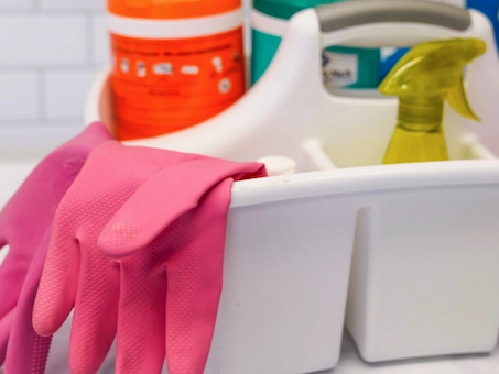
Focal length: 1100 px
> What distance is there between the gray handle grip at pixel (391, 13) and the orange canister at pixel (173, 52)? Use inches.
~5.8in
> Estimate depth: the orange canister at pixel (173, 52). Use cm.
~74.1cm
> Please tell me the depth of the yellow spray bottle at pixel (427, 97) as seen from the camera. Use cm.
~69.6cm
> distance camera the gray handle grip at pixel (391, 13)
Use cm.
~73.5cm
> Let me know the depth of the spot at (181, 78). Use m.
~0.749m
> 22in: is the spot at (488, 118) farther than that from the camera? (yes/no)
Yes
